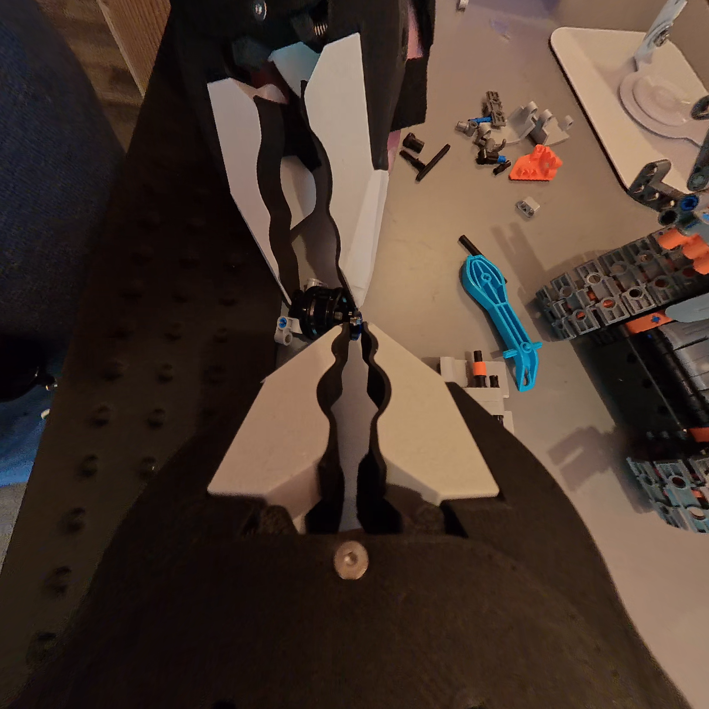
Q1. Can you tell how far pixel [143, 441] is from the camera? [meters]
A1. The depth is 0.136 meters.

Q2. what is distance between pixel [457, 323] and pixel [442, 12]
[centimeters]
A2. Roughly 33.3 centimeters.

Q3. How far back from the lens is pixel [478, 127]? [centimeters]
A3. Its depth is about 25.0 centimeters.

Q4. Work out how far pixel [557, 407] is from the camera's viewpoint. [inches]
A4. Estimated at 7.7 inches.

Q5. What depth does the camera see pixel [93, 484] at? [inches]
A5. About 5.1 inches from the camera.

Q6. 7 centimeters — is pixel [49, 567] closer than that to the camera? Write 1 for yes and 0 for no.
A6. 0

